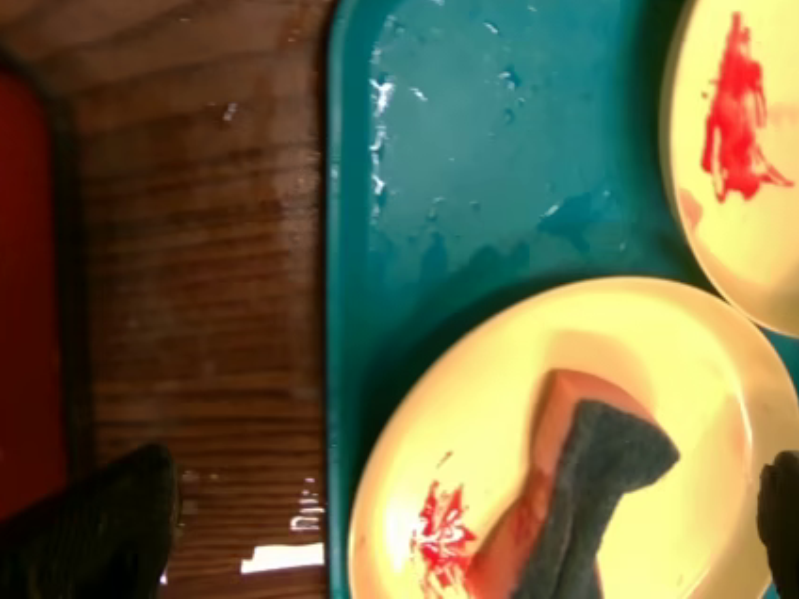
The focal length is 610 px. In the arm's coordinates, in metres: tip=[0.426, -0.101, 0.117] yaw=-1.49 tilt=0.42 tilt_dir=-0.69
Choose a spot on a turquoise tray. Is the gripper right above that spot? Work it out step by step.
Turquoise tray: at (500, 31)
Spot straight below the gripper: (364, 306)
Gap right in the image ≈ 0.048 m
Gap up in the image ≈ 0.092 m
Image right, in the arm's axes = (cos(yaw), sin(yaw)) = (cos(-1.49), sin(-1.49)) = (0.081, -0.997)
Image up, in the arm's axes = (-sin(yaw), cos(yaw)) = (0.997, 0.081)
Move = gap right * image right + gap up * image up = 0.048 * (0.081, -0.997) + 0.092 * (0.997, 0.081) = (0.096, -0.040) m
New position = tip + move = (0.426, -0.101) + (0.096, -0.040) = (0.522, -0.141) m
Length of the move = sqrt(0.096^2 + (-0.040)^2) = 0.104 m
Lined up (within 0.02 m)? 0.104 >= 0.02, so no
